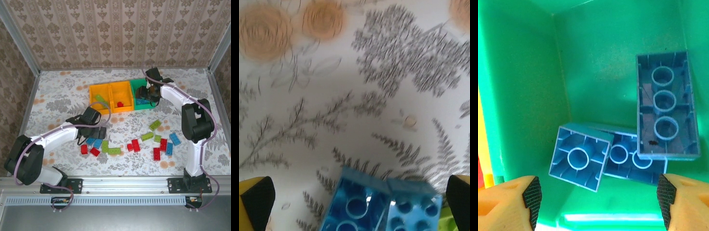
Q: Are the gripper and the green bin at <600, 51> aligned to within 2 centimetres?
A: nope
Q: if the hand moves 20 centimetres straight ahead, does it still fall short of the green bin at <600, 51>
A: nope
